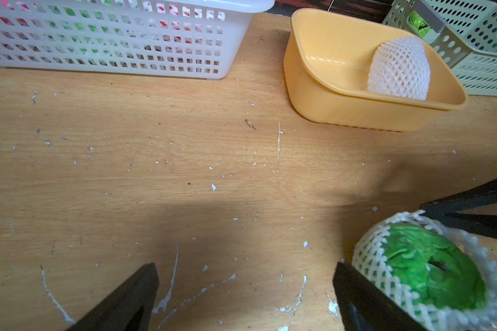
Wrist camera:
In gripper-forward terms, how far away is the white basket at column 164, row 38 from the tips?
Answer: 6.3 in.
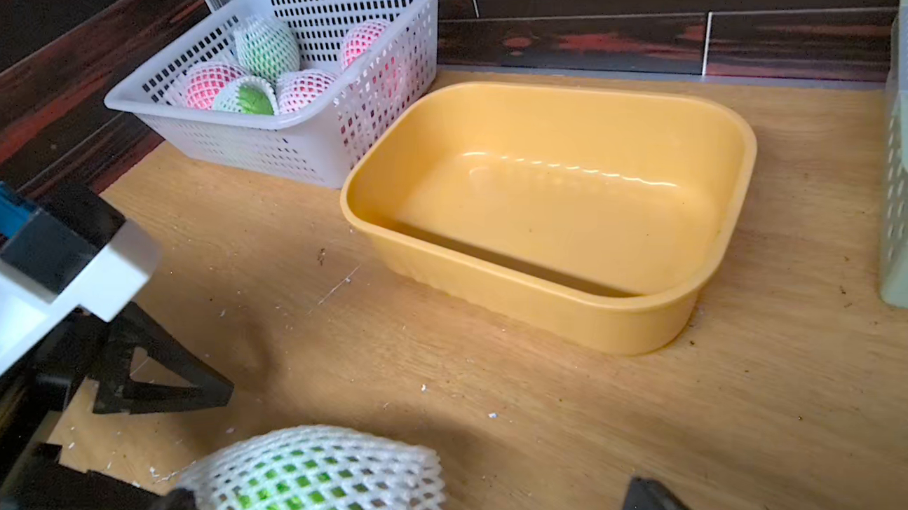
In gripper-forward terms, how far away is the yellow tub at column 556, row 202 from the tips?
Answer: 10.6 in.
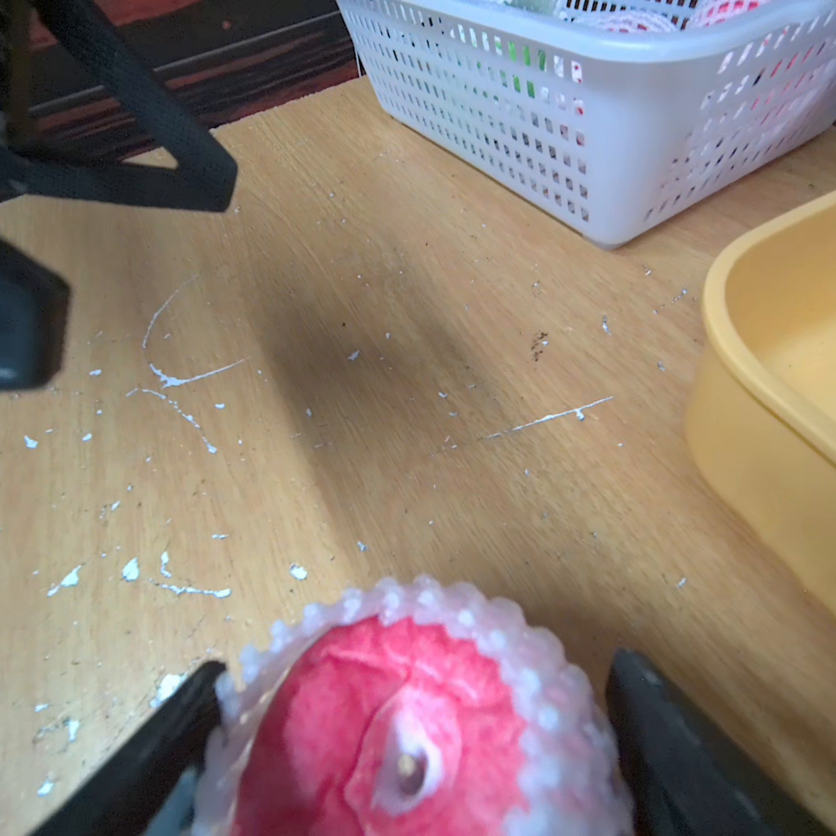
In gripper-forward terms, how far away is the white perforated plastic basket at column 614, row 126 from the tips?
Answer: 6.8 in.
